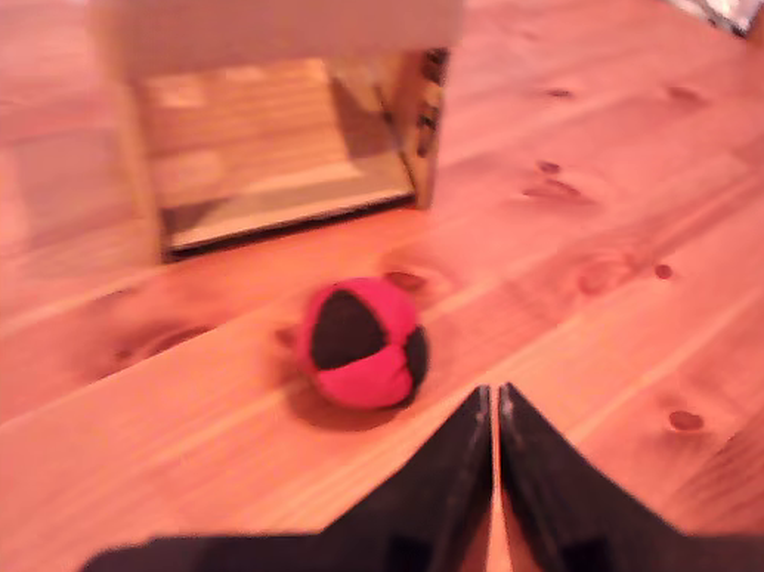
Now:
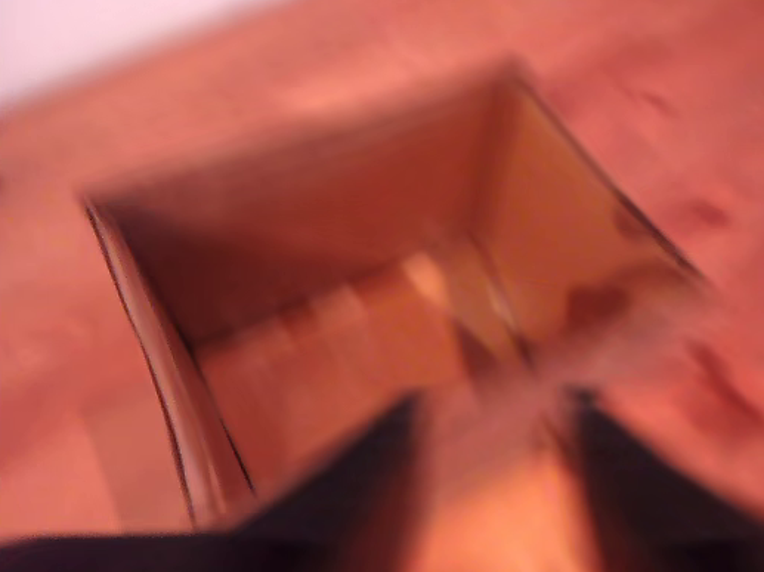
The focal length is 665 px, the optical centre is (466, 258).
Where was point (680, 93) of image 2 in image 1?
[545, 33]
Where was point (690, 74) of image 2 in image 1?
[555, 25]
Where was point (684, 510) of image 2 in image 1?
on the gripper
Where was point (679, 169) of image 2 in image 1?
[538, 69]
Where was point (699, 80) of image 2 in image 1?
[562, 29]
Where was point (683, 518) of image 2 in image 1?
on the gripper
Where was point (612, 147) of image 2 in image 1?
[483, 52]
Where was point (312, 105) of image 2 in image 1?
hidden
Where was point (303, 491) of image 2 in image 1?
on the gripper
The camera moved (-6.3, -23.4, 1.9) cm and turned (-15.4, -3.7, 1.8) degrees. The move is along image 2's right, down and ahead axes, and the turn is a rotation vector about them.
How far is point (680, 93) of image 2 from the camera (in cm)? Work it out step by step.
Same point in image 1: (545, 33)
Lens distortion: small
Corrected for the turn = (545, 33) rotated by (15.4, 3.7, -1.8) degrees = (593, -200)
Disparity in y = -200 - 93 = -293 px
Pixels from centre = -200 - 258 = -458 px
Depth = (focal length * move down - pixels from centre * move ahead) / disparity = (665 * (-23.4) - (-458) * 1.9) / (-293) = (-15561 - (-870.2)) / (-293) = -14690.8 / (-293) = 50.1 cm
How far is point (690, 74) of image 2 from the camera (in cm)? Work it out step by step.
Same point in image 1: (555, 25)
Lens distortion: small
Corrected for the turn = (555, 25) rotated by (15.4, 3.7, -1.8) degrees = (604, -211)
Disparity in y = -211 - 74 = -285 px
Pixels from centre = -211 - 258 = -469 px
Depth = (focal length * move down - pixels from centre * move ahead) / disparity = (665 * (-23.4) - (-469) * 1.9) / (-285) = (-15561 - (-891.1)) / (-285) = -14669.9 / (-285) = 51.5 cm
